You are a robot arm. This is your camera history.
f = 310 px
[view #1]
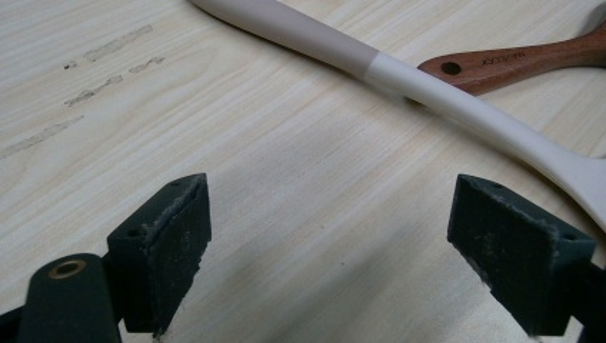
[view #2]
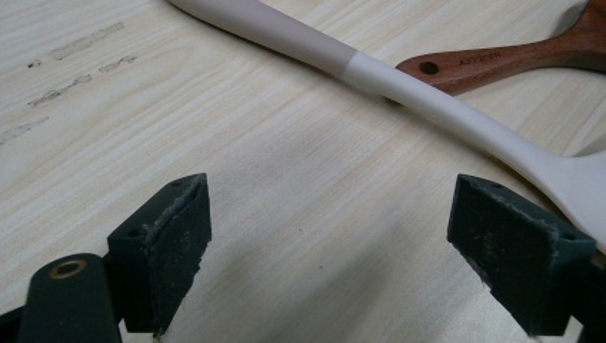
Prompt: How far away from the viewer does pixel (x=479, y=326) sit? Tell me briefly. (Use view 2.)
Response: Somewhere near 114 millimeters.

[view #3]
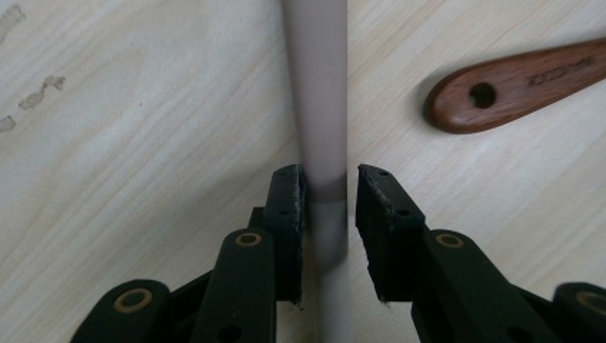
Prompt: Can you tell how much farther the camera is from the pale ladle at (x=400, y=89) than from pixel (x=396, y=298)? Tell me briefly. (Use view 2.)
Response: Around 23 millimeters deeper.

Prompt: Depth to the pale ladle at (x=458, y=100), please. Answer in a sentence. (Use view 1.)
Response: I'd estimate 138 millimeters.

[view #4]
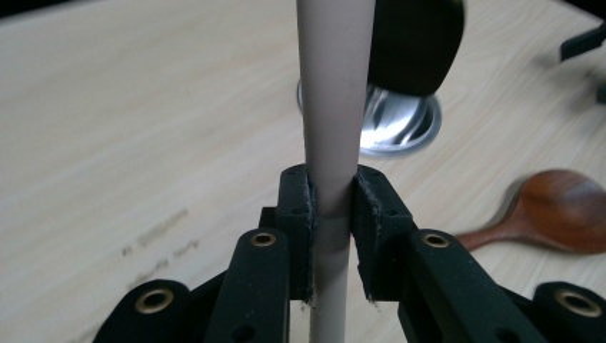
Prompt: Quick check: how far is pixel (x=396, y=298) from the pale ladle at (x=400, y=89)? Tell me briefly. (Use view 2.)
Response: Somewhere around 89 millimeters.

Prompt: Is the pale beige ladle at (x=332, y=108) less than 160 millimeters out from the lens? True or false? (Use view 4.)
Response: true

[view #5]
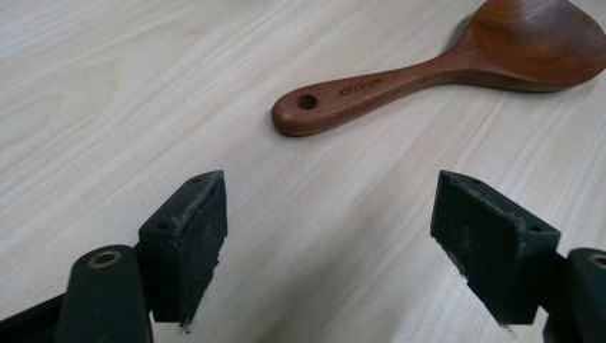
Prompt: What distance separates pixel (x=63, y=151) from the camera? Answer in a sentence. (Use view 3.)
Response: Pixel (x=63, y=151) sits about 112 millimeters away.

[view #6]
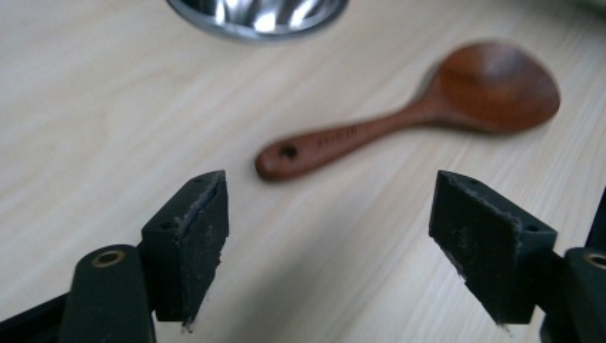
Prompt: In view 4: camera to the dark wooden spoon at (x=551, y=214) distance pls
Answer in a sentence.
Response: I'd say 253 millimeters.

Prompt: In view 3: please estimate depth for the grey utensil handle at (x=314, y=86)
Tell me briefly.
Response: 84 millimeters from the camera.

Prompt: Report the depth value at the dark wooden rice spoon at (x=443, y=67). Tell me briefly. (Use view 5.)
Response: Roughly 167 millimeters.

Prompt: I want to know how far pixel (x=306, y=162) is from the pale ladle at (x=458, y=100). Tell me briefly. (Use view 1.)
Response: 73 millimeters

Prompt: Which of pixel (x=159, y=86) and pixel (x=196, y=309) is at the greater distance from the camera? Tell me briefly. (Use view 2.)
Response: Probably pixel (x=159, y=86).

